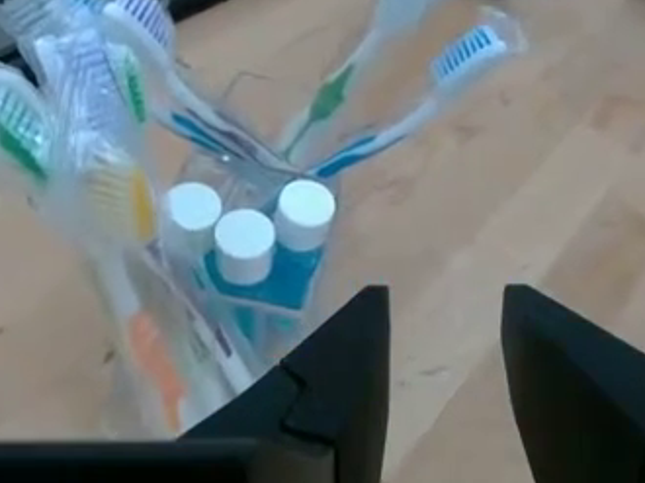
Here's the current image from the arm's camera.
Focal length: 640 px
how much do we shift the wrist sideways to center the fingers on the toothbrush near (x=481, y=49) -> Best guess: 2.3 cm right.
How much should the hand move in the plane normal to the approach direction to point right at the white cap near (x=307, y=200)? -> Go 4.1 cm left and 3.2 cm down.
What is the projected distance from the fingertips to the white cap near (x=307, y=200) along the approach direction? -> Around 13.8 cm to go.
